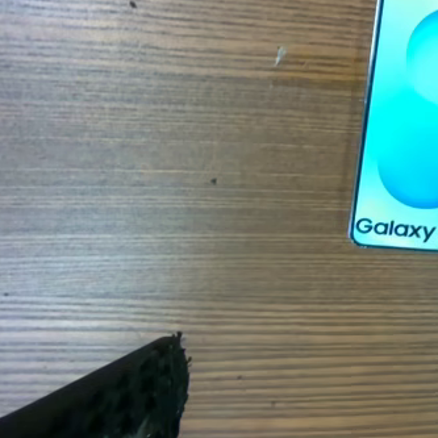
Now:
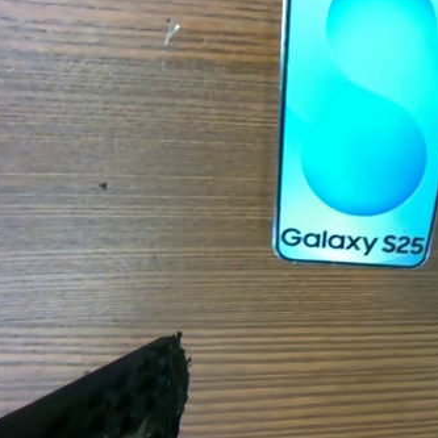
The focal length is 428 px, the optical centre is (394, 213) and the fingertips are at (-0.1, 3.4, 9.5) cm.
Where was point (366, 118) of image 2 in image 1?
[433, 127]
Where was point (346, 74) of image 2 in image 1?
[420, 91]
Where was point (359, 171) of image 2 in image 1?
[425, 171]
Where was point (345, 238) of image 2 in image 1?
[408, 227]
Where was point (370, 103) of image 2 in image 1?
[437, 115]
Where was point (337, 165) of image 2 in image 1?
[407, 165]
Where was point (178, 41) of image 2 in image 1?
[284, 64]
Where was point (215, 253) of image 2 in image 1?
[298, 238]
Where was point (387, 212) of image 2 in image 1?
out of view
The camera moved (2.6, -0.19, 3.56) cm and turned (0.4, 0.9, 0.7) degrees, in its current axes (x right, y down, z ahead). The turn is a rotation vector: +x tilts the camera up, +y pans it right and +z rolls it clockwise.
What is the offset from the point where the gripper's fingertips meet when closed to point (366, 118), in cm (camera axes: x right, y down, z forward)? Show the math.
Match in image 1: (433, 127)
Lens distortion: small
With the camera's turn undone = (433, 127) rotated by (-0.4, -0.9, -0.7) degrees = (425, 130)
Parallax in x = 425 - 366 = 59 px
Pixels from centre = 425 - 394 = 31 px
Depth = (focal length * move right - pixels from centre * move ahead) / parallax = (428 * 2.6 - 31 * 3.56) / 59 = (1112.8 - 110.36) / 59 = 1002.44 / 59 = 17.0 cm
Right of the camera = (x - centre x) * depth / focal length = (366 - 394) * 17.0 / 428 = -1.1 cm
Down from the camera = (y - centre y) * depth / focal length = (118 - 213) * 17.0 / 428 = -3.8 cm
Offset = (right, down, depth) - fingertips = (-1.1, -3.8, 17.0) - (-0.1, 3.4, 9.5) = (-1.0, -7.2, 7.5) cm
Between the fingers? no
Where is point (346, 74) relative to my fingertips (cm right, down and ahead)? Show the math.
Match in image 1: (420, 91)
Lens distortion: small
With the camera's turn undone = (420, 91) rotated by (-0.4, -0.9, -0.7) degrees = (412, 94)
Parallax in x = 412 - 346 = 66 px
Pixels from centre = 412 - 394 = 18 px
Depth = (focal length * move right - pixels from centre * move ahead) / parallax = (428 * 2.6 - 18 * 3.56) / 66 = (1112.8 - 64.08) / 66 = 1048.72 / 66 = 15.9 cm
Right of the camera = (x - centre x) * depth / focal length = (346 - 394) * 15.9 / 428 = -1.8 cm
Down from the camera = (y - centre y) * depth / focal length = (74 - 213) * 15.9 / 428 = -5.2 cm
Offset = (right, down, depth) - fingertips = (-1.8, -5.2, 15.9) - (-0.1, 3.4, 9.5) = (-1.7, -8.6, 6.4) cm
Between the fingers? no
